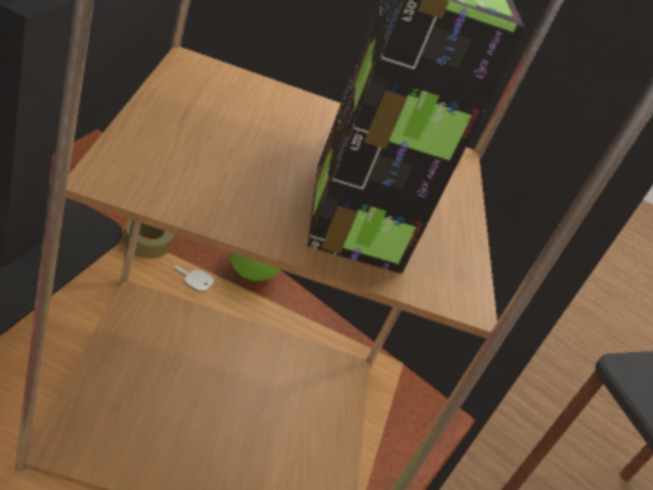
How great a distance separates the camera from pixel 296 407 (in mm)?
711

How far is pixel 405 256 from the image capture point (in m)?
0.450

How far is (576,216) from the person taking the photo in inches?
15.11

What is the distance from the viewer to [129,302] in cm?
74.4

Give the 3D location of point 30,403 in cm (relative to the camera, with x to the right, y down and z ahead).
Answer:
(-21.4, 11.3, 53.3)

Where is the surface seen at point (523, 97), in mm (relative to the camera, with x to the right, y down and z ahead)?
(263, -198, 961)

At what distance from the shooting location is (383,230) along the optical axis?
0.439m

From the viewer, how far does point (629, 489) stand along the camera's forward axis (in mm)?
1843

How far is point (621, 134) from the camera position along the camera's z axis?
0.355m

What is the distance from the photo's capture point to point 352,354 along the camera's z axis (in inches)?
31.39

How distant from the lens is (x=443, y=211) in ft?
1.749
